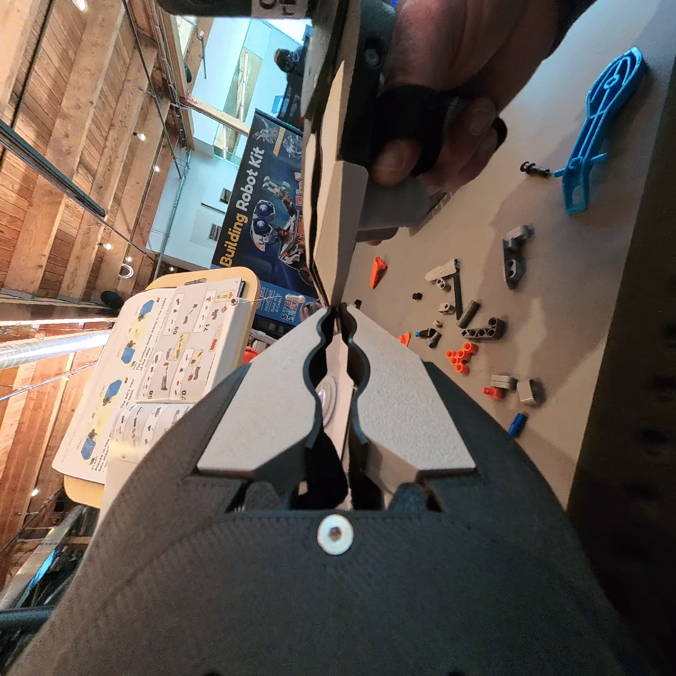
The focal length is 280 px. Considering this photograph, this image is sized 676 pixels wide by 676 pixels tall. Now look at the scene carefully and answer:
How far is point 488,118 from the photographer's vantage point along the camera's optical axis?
0.15 meters

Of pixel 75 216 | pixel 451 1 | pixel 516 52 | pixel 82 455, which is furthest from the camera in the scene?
pixel 75 216

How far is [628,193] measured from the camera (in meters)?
0.16

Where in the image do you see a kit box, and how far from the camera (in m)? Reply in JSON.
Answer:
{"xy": [263, 205], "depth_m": 0.475}

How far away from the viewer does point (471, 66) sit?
135 millimetres

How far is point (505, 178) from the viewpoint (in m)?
0.25

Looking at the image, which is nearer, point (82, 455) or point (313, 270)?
point (313, 270)

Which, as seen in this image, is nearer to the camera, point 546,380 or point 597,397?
point 597,397

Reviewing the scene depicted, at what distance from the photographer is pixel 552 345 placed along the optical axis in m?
0.17

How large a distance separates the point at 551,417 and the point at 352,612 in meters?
0.17

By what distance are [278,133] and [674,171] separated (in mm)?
495

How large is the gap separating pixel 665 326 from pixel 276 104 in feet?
14.69

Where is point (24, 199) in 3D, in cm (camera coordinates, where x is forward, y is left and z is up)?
(337.4, 373.0, 164.8)

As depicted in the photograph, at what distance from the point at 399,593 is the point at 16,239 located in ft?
17.41

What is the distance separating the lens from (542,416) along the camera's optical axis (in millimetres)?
169

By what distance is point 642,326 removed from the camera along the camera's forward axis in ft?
0.41

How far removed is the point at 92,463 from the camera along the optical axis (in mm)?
365

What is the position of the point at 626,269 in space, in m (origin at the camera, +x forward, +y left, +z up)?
(0.136, -0.139, 0.033)
